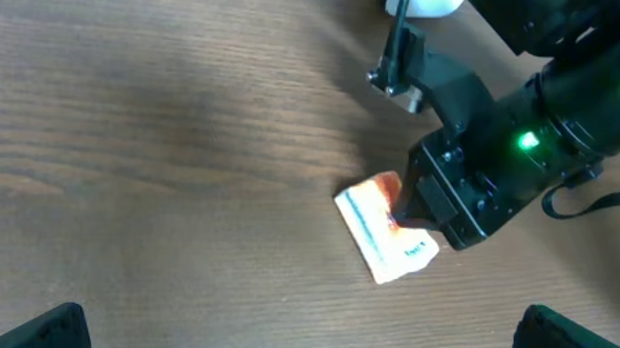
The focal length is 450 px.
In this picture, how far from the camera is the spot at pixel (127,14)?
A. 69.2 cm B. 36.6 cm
B
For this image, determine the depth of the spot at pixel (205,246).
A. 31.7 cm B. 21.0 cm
A
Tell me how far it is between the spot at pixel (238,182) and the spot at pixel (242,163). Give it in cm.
1.7 cm
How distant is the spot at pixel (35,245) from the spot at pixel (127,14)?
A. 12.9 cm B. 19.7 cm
B
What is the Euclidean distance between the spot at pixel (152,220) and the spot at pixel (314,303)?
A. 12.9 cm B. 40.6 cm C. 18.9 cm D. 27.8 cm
A
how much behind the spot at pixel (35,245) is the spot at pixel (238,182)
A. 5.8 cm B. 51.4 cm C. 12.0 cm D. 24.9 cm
A
